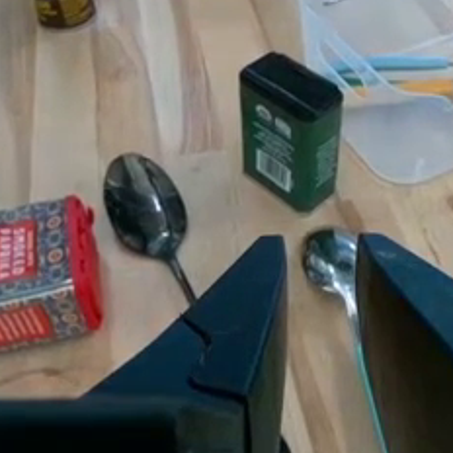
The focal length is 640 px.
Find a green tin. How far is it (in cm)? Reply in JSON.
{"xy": [289, 123], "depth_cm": 34.6}
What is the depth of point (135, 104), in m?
0.468
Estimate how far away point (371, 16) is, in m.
0.549
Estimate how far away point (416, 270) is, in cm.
9.0
